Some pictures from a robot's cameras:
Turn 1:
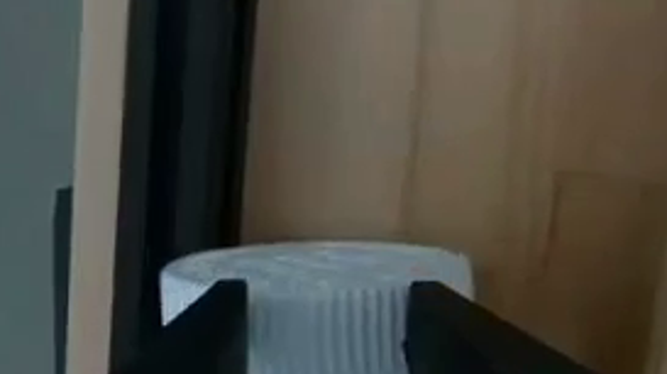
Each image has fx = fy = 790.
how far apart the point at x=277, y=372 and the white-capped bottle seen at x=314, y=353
about 0.2 inches
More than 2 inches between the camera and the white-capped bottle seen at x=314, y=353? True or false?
true
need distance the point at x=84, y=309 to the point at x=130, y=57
about 1.8 inches
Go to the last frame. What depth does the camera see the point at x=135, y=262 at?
about 5.5 inches
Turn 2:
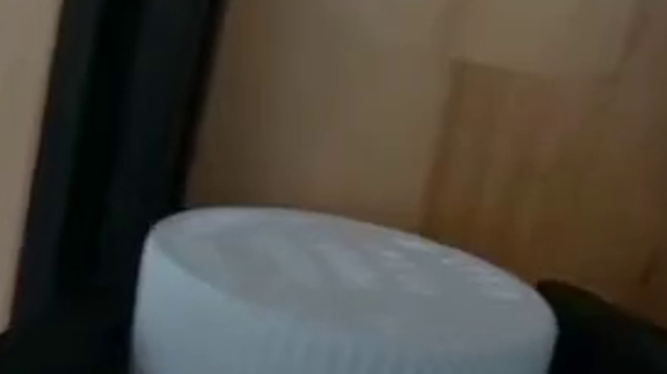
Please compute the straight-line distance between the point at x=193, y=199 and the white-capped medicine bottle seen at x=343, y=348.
about 2.1 inches
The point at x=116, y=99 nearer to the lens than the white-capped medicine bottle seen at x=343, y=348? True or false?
false
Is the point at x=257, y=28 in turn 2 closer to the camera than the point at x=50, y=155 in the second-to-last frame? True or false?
true
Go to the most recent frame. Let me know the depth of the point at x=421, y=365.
about 2.8 inches
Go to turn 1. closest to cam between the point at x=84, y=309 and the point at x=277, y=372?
the point at x=277, y=372
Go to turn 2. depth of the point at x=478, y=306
about 3.3 inches
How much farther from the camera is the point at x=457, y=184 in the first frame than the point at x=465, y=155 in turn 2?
1.2 inches
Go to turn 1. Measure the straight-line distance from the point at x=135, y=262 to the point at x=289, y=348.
about 1.7 inches
